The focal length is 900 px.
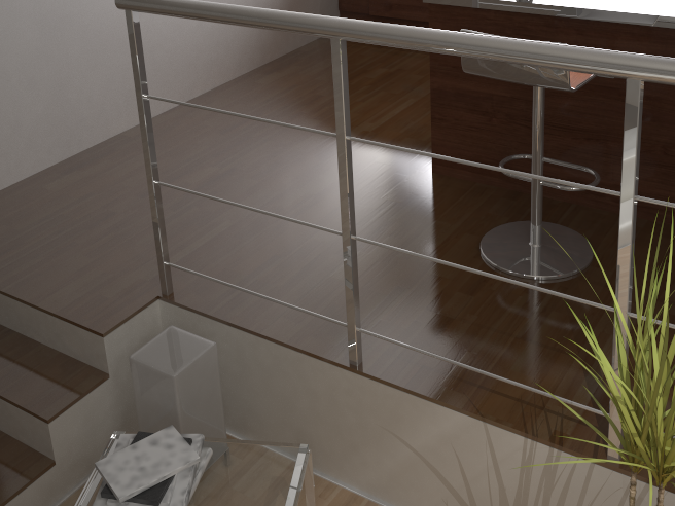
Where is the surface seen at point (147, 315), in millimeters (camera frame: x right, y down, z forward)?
(-637, 202, 3113)

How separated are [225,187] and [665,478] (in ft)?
8.42

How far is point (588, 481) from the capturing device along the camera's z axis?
2.44 metres

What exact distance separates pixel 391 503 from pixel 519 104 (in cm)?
152

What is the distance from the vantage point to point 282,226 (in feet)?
11.5

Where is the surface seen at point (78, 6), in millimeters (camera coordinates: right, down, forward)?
(-1189, -1112, 3977)

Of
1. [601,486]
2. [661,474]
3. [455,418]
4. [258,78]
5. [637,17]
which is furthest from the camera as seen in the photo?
[258,78]

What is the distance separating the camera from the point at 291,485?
8.01 feet

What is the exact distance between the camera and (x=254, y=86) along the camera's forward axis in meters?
4.92

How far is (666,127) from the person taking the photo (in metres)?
3.20

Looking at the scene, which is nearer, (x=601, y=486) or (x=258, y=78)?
(x=601, y=486)

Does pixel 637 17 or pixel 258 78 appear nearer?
pixel 637 17

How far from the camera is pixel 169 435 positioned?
2471mm

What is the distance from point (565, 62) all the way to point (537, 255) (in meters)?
1.33

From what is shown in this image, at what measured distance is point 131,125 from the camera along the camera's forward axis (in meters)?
4.47

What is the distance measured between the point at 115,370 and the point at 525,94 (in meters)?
1.79

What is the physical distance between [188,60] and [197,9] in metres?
2.29

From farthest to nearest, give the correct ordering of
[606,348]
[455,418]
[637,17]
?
[637,17]
[606,348]
[455,418]

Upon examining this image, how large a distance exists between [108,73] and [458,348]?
2.34m

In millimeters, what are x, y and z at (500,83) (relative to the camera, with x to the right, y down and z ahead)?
(638, -653, 3478)

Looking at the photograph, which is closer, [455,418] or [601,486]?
[601,486]

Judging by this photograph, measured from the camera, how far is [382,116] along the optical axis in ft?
14.6

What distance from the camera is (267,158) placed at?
13.3 feet
